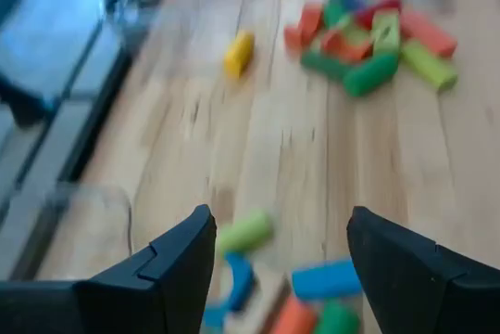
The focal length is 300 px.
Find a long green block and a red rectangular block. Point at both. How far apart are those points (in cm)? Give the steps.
Long green block: at (436, 70), depth ≈ 34.0 cm
Red rectangular block: at (419, 29), depth ≈ 37.5 cm
Offset in the image plane ≈ 6.3 cm
Depth offset = 37.5 − 34.0 = 3.5 cm
Straight-line distance = √(offset in the image plane² + depth offset²) = √(6.3² + 3.5²) = 7.2 cm
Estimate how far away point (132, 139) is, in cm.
41.9
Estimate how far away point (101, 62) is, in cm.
199.4
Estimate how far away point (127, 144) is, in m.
0.42
